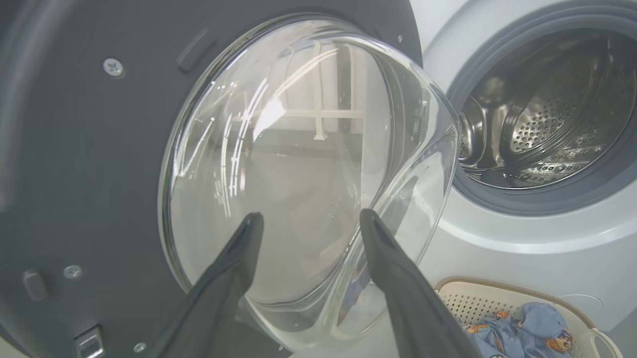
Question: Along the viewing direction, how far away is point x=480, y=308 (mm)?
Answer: 519 mm or so.

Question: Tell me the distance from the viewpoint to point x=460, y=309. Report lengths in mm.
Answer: The camera is 537 mm from point x=460, y=309.

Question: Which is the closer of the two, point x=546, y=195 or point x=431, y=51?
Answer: Point x=431, y=51 is nearer.

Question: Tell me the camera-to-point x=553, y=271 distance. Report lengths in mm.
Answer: It's about 456 mm away.

